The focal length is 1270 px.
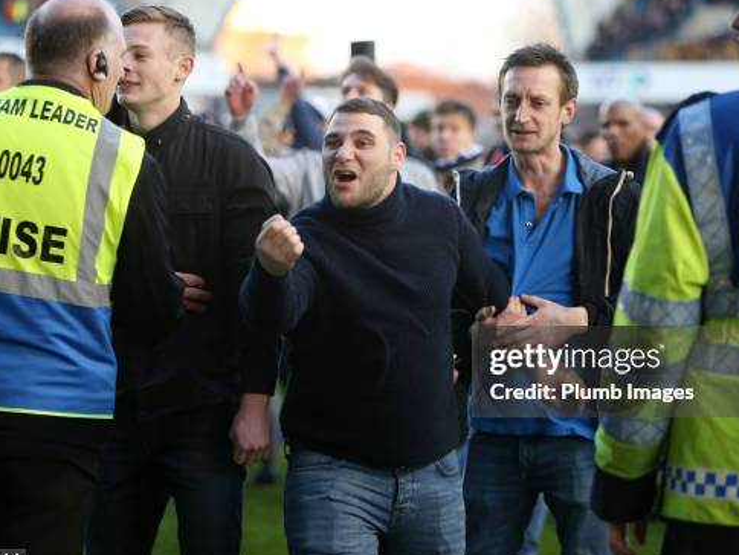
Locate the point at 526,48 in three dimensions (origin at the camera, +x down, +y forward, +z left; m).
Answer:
(-0.79, 4.36, -0.54)

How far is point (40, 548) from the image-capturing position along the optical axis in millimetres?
2999

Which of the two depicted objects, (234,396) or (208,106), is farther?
(208,106)

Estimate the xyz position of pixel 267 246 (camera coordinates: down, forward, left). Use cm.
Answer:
(-8, 314, 25)

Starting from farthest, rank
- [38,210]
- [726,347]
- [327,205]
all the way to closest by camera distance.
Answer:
[327,205] → [38,210] → [726,347]

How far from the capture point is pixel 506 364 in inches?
160

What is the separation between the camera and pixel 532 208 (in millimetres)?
4198

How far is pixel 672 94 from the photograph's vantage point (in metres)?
27.2

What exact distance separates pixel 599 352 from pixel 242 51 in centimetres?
7499

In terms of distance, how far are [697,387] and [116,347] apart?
1.91 metres

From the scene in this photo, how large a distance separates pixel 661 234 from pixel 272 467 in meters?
5.62

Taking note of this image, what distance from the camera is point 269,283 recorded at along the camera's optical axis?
3.22m

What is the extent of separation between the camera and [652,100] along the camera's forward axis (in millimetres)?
27306

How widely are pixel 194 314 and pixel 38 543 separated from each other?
105 centimetres

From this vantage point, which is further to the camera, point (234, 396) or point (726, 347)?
point (234, 396)

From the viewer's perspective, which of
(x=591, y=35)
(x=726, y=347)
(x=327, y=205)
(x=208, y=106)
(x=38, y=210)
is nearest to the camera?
(x=726, y=347)

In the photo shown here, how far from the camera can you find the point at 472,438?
13.6 ft

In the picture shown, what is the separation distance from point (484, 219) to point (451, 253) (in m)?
0.54

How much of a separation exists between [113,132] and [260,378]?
3.06 ft

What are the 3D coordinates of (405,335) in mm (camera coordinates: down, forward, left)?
(161, 3524, -99)

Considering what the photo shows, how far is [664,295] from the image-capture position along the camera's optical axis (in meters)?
2.60

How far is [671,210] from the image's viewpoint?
2600 millimetres

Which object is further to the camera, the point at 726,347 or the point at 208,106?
the point at 208,106
